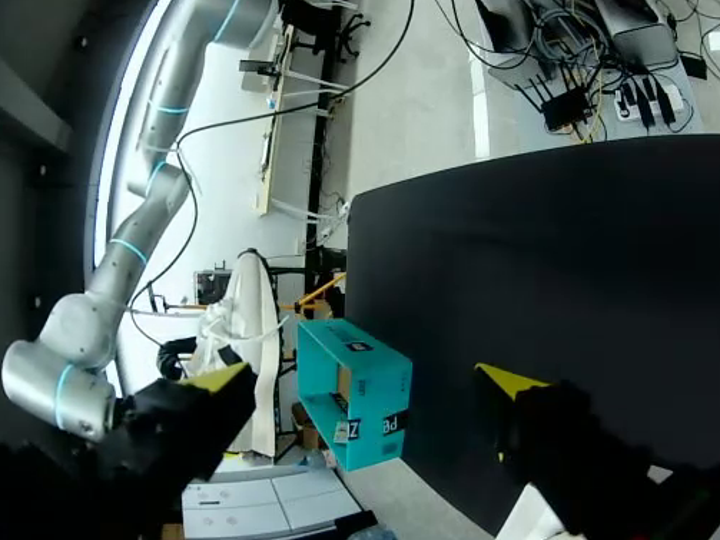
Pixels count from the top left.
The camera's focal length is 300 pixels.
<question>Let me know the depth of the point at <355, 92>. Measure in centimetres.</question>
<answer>269.5</answer>
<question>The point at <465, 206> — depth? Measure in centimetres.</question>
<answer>51.7</answer>
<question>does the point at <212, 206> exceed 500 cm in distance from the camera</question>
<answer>No.</answer>
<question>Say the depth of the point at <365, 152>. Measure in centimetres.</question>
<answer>250.2</answer>
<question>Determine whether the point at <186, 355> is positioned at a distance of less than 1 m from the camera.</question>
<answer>No.</answer>
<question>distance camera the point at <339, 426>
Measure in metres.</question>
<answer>0.800</answer>
